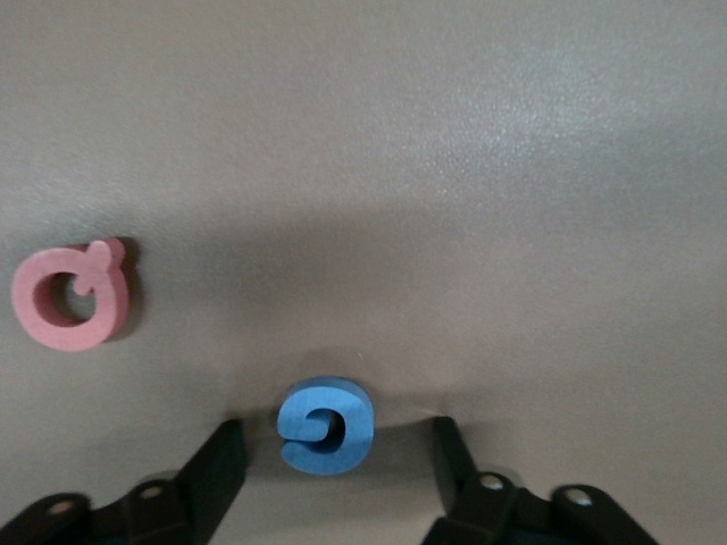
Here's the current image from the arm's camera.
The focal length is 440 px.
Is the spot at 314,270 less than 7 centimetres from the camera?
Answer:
No
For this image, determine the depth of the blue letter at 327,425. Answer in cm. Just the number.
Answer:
14.0
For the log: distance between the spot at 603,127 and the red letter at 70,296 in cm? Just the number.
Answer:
17.5
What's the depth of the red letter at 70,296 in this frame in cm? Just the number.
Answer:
13.9
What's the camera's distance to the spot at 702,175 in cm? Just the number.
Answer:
13.6
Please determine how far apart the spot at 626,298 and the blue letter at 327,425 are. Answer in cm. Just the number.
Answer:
10.5
